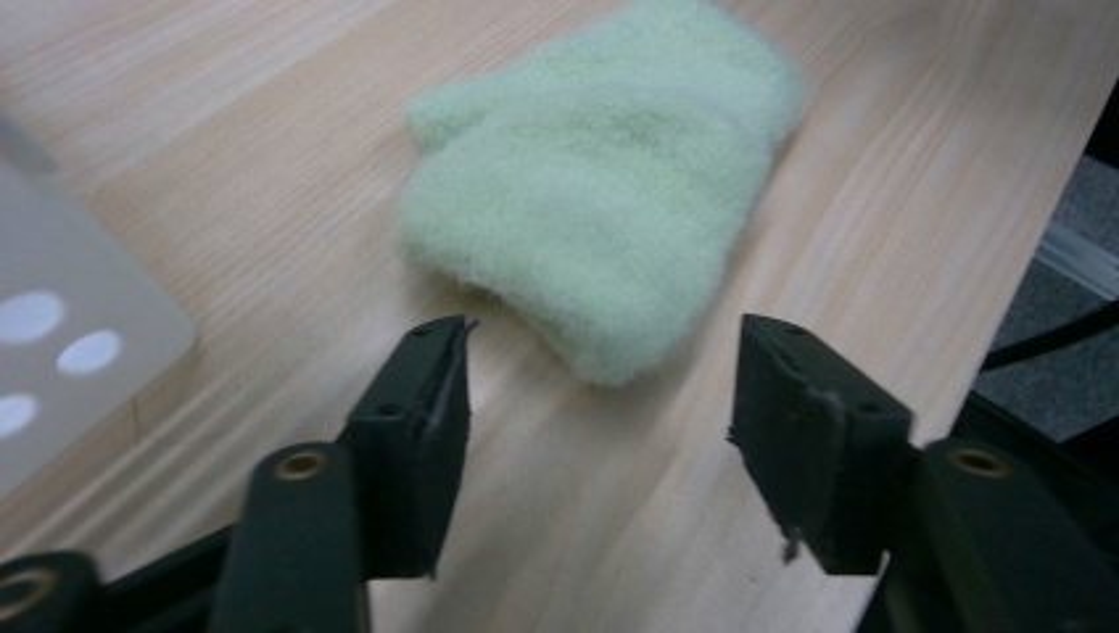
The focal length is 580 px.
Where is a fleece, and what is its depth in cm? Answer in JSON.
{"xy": [584, 185], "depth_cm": 12.1}
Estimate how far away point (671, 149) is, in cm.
13.0
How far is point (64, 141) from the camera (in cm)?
14.0
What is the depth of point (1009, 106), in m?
0.183
